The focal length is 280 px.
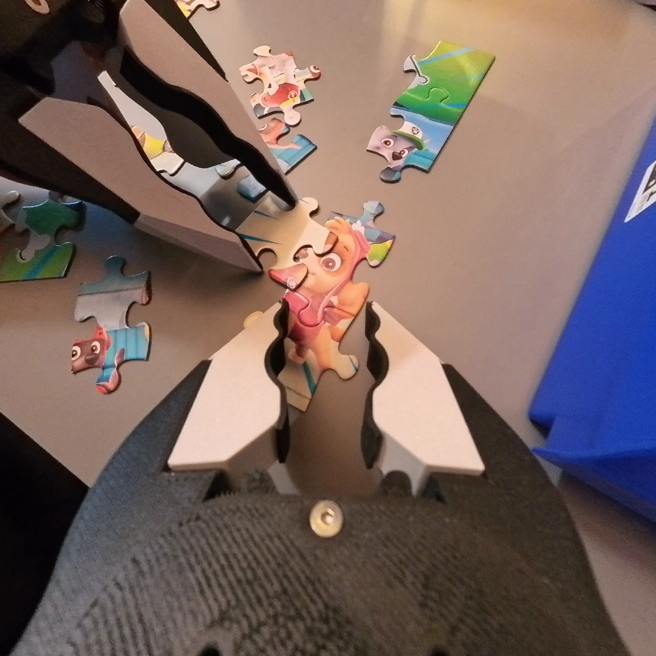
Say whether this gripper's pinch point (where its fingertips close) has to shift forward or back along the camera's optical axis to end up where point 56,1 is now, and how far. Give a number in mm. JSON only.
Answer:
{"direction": "back", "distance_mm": 60}

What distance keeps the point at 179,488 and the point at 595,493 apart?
0.17m

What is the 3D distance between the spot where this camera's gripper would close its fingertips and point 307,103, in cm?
16.1

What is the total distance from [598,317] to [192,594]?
163mm

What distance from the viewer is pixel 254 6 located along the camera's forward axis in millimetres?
239

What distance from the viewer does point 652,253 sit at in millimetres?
106

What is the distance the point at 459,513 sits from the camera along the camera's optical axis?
0.05 metres

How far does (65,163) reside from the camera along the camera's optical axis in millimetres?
99

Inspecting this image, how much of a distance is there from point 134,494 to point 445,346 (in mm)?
139

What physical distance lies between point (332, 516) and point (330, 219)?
0.16 metres

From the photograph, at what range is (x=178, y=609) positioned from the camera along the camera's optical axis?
0.131 ft

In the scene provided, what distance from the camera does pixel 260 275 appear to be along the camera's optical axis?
0.549 ft

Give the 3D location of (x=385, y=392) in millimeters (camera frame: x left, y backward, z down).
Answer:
(-17, -81, 19)

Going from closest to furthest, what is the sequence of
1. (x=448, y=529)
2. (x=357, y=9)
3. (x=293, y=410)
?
(x=448, y=529), (x=293, y=410), (x=357, y=9)

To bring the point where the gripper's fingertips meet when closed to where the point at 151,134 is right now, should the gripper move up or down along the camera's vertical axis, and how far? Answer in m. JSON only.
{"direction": "up", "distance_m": 0.130}

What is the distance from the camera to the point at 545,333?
0.14 m

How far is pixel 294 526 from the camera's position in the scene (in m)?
0.05

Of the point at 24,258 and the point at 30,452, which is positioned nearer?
the point at 30,452

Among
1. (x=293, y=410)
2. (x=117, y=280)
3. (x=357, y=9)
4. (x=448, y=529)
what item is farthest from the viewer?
(x=357, y=9)

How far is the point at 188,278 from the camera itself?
170 millimetres

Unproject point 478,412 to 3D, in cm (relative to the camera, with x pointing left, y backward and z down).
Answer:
(-4.1, -7.5, 2.3)

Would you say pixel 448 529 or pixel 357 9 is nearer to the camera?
pixel 448 529

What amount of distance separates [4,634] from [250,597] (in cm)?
22.4

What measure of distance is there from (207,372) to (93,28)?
0.14 meters

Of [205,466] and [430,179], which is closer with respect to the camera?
[205,466]

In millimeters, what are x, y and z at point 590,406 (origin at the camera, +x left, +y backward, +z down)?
(-89, -94, 27)

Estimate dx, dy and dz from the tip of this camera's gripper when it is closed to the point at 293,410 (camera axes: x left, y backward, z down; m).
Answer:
(0.018, 0.008, 0.058)
